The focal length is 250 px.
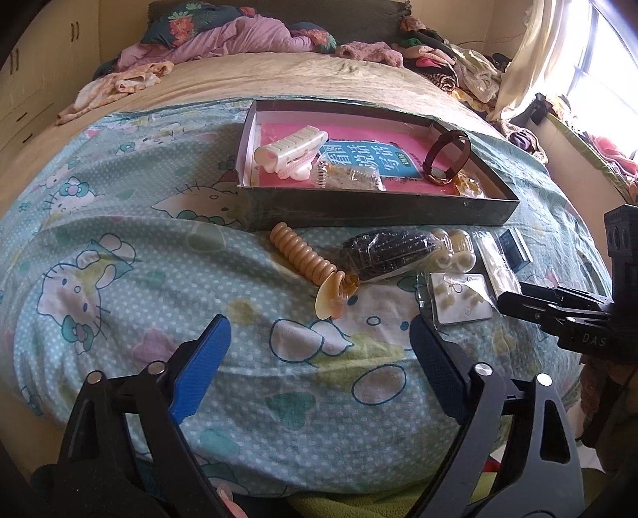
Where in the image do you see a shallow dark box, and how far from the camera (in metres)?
[359,207], 0.182 metres

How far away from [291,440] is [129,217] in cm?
20.3

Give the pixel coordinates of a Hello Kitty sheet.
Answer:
(99, 247)

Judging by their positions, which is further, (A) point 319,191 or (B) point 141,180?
(B) point 141,180

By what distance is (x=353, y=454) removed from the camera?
0.357ft

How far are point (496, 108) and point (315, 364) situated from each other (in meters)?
1.98

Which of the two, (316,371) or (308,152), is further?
(308,152)

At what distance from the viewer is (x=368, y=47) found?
3.588 feet

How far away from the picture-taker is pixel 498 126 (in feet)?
3.88

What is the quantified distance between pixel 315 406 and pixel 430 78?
1826 millimetres

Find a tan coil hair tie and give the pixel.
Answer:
(299, 250)

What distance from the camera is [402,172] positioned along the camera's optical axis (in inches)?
10.52

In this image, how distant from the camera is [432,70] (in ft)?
3.87

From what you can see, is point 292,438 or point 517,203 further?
point 517,203

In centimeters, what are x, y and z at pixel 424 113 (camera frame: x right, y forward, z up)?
(27.3, 51.3, 36.2)

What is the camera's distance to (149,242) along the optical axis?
0.16 metres

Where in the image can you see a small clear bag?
(351, 177)

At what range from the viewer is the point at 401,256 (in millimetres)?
164

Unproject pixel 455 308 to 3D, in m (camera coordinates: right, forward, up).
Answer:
(0.103, 0.161, -0.041)

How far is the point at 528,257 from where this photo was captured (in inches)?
7.33

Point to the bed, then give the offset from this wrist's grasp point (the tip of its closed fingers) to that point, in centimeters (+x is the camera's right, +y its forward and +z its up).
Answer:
(278, 75), offset (-11.4, 43.7, 55.0)

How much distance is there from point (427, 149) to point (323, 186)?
23.4cm

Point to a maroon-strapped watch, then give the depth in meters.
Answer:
(446, 157), 0.327 meters
